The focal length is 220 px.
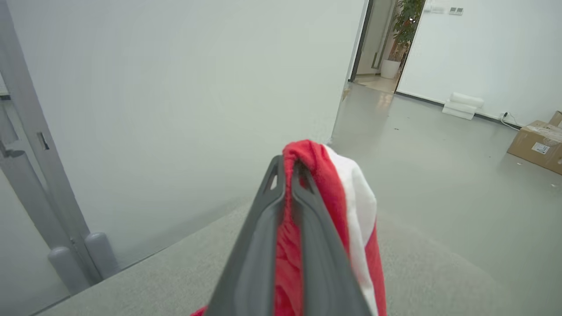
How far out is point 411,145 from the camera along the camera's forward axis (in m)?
1.803

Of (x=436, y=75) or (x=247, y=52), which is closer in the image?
(x=247, y=52)

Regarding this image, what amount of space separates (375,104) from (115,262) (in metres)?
2.974

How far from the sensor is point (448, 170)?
1.487 meters

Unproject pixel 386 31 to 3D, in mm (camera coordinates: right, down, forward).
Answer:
(1934, -2172, 3841)

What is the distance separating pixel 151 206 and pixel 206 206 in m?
0.176

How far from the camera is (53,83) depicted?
34.4 centimetres

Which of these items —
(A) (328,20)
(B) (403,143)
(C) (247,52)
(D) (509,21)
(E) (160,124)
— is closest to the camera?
(E) (160,124)

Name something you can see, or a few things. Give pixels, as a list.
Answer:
- green potted plant (406, 26)
- brown cardboard box (535, 147)

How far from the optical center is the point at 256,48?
23.27 inches

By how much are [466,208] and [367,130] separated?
1.025 m

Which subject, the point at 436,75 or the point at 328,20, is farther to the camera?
the point at 436,75

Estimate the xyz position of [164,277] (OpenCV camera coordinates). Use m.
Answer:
(-0.167, 0.183, 0.301)

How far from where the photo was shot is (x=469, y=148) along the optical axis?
5.995 feet

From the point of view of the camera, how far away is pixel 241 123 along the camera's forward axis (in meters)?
0.666

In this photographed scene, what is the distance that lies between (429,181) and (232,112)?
1352mm

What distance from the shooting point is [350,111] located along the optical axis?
2.502m

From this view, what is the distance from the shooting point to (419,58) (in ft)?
9.608
